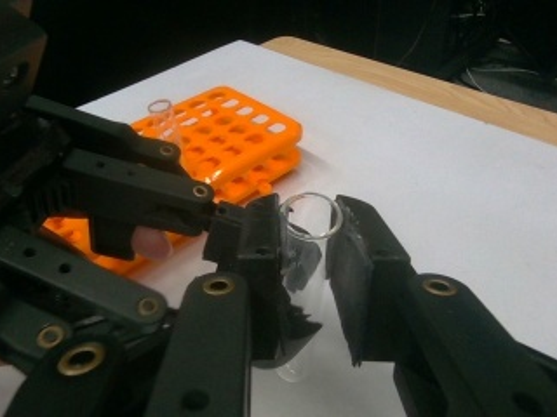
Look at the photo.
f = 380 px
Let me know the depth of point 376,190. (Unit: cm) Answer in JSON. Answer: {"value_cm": 32.4}
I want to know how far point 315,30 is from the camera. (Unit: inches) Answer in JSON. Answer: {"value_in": 62.3}
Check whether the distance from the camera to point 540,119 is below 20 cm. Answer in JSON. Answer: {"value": false}
